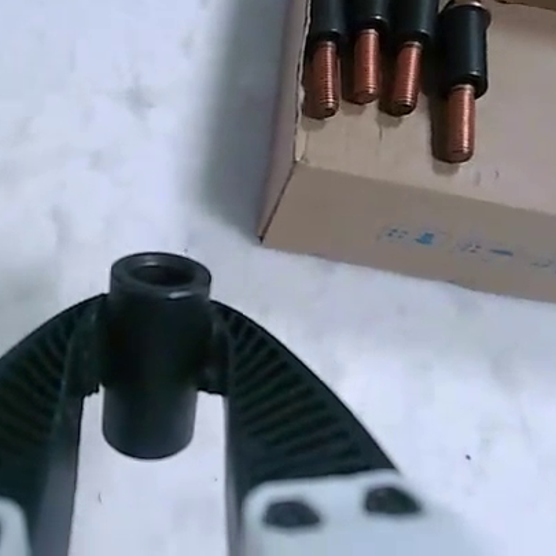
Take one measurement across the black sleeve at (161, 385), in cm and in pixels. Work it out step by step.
Actual size ≈ 4.2 cm
Opposite edges: (161, 253), (161, 457)
Size in pixels = 457 - 253 = 204 px
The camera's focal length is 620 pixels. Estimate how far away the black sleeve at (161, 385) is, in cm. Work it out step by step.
Depth = focal length · actual size / size in pixels = 620 · 4.2 / 204 = 12.8 cm
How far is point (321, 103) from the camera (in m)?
0.223
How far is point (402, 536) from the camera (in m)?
0.074
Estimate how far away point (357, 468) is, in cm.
8.5
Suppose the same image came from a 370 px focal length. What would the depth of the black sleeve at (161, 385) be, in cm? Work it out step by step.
Depth = focal length · actual size / size in pixels = 370 · 4.2 / 204 = 7.6 cm
